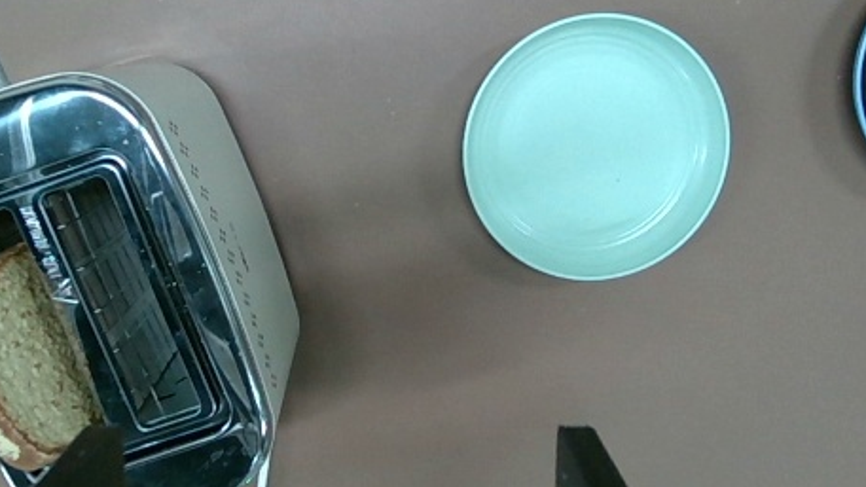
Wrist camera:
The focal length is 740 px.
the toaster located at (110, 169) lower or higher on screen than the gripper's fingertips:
higher
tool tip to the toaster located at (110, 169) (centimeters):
24.9
